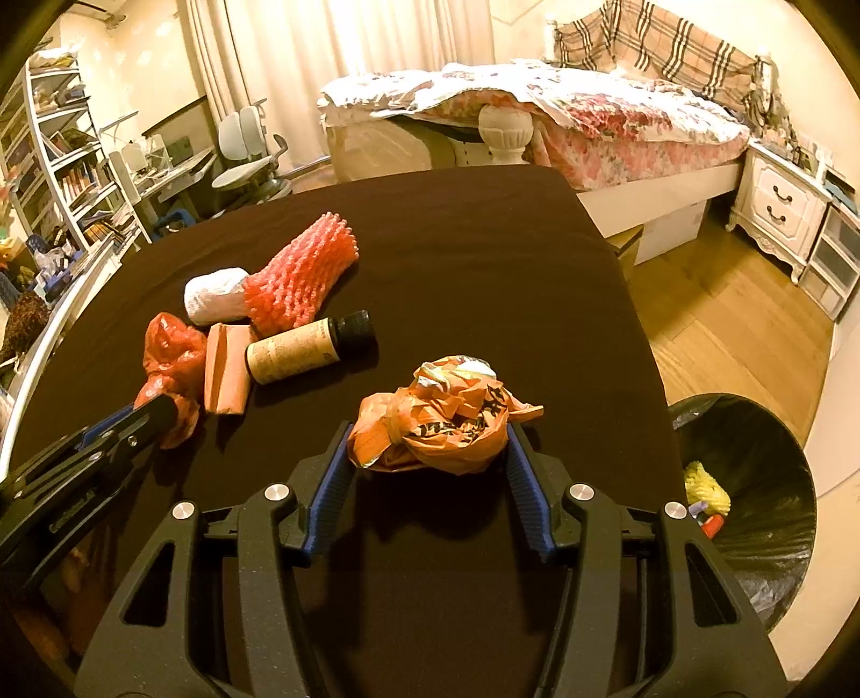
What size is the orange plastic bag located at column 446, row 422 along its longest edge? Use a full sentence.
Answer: Taking its longest dimension, the orange plastic bag located at column 446, row 422 measures about 0.062m.
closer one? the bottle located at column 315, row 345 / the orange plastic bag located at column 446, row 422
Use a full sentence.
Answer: Of the bottle located at column 315, row 345 and the orange plastic bag located at column 446, row 422, the shallower in depth is the orange plastic bag.
